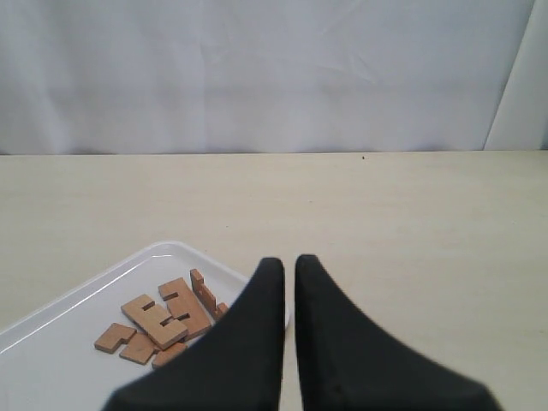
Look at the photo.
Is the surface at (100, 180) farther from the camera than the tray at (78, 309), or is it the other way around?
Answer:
the surface at (100, 180)
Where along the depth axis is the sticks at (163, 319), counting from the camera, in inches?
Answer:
Looks like 14.8 inches.
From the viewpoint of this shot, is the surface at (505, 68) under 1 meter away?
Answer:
yes
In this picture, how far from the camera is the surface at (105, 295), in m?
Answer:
Depth: 0.408 meters.
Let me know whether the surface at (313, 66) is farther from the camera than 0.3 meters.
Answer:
yes
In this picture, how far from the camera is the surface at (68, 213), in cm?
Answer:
That's 54.4 centimeters.
